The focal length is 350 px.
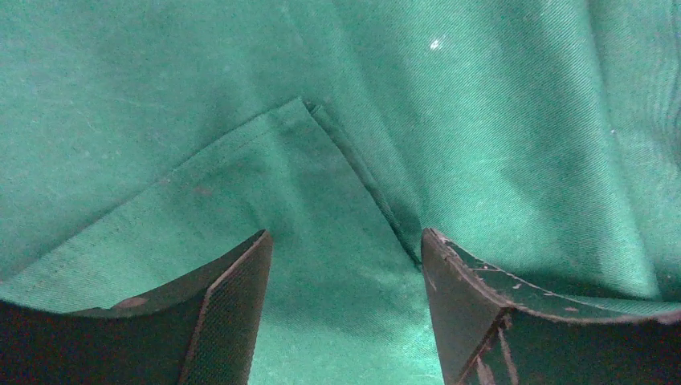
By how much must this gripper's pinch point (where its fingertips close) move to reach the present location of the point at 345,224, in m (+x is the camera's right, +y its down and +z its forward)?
(0.000, -0.005, 0.002)

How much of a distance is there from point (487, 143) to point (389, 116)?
0.041 metres

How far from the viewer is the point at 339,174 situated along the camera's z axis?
0.468 feet

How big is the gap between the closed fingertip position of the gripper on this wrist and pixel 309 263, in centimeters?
2.3

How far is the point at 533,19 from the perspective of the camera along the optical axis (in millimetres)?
123

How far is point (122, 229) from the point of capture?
15.1 centimetres

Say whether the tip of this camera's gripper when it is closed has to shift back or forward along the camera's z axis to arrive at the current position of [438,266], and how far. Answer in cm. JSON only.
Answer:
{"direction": "back", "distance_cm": 2.7}

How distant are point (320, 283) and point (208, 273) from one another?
0.246 feet

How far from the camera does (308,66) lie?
0.419 ft

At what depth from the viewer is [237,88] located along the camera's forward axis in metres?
0.130

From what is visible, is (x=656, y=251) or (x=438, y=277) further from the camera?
(x=656, y=251)

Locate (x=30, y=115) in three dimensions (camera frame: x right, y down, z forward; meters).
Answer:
(-0.122, -0.030, 0.133)

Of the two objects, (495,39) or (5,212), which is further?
(5,212)

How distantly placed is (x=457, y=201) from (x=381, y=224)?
0.034m

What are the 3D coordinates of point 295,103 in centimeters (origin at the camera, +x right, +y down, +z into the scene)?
(-2.0, -3.4, 13.2)

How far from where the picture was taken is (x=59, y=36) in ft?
0.404

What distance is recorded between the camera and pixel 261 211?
5.85 inches

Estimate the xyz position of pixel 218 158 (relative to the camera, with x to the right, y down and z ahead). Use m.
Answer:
(-0.052, -0.014, 0.140)

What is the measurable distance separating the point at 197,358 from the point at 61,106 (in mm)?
118

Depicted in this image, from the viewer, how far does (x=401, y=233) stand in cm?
15.2

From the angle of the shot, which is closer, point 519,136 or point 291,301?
point 519,136

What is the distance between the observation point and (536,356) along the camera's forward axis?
0.061 metres

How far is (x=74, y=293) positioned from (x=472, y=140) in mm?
194

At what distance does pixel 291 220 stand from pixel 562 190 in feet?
0.381

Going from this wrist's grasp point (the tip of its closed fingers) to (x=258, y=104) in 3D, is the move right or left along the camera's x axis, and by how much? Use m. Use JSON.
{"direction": "left", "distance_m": 0.034}
